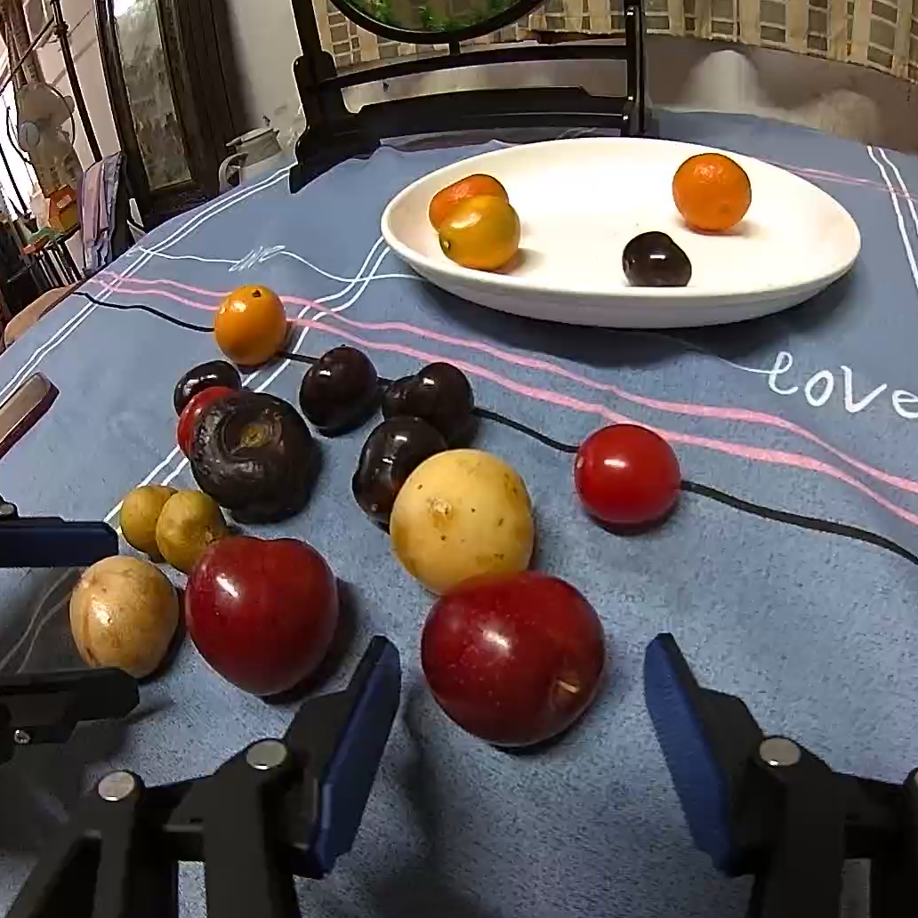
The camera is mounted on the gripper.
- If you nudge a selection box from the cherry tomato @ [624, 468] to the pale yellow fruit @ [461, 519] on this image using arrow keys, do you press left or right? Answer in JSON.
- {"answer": "left"}
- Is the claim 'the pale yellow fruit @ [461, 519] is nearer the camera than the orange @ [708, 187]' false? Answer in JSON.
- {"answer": "no"}
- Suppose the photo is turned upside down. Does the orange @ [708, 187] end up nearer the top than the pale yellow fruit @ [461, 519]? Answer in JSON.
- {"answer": "no"}
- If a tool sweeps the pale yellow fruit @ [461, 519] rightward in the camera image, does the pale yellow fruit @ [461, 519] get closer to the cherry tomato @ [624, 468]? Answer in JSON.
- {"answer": "yes"}
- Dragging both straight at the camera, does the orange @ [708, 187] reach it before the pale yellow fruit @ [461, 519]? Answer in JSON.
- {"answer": "no"}
